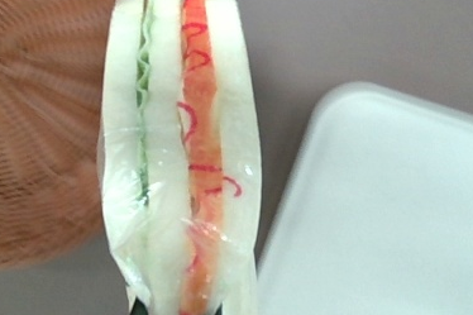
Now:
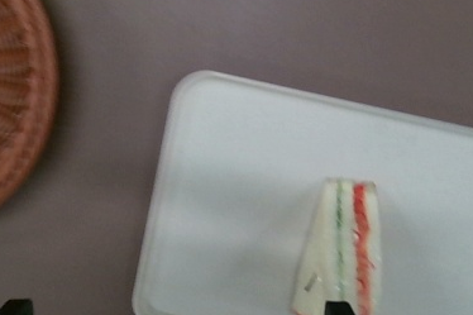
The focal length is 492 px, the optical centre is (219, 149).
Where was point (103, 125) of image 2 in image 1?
hidden
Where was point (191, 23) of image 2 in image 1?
[349, 18]
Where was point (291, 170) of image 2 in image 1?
[444, 214]
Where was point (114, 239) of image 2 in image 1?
hidden
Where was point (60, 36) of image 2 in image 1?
hidden
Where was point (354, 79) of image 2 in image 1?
out of view
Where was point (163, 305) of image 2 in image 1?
out of view
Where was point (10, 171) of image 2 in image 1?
hidden
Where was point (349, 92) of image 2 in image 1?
out of view
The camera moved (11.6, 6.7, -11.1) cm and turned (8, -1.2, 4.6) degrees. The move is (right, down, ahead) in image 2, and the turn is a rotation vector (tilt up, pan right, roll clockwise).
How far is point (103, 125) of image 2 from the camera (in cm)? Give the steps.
In image 1: hidden, so can't triangulate
Estimated depth ≈ 46.9 cm
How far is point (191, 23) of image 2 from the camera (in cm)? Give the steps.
In image 1: (349, 18)
Lens distortion: small
Without the rotation = (349, 18) rotated by (-8, 1.2, -4.6) degrees = (348, 79)
Parallax in x = 348 - 191 = 157 px
Pixels from centre = 348 - 219 = 129 px
Depth = (focal length * move right - pixels from centre * move ahead) / parallax = (492 * 11.6 - 129 * (-11.1)) / 157 = (5707.2 - (-1431.9)) / 157 = 7139.1 / 157 = 45.5 cm
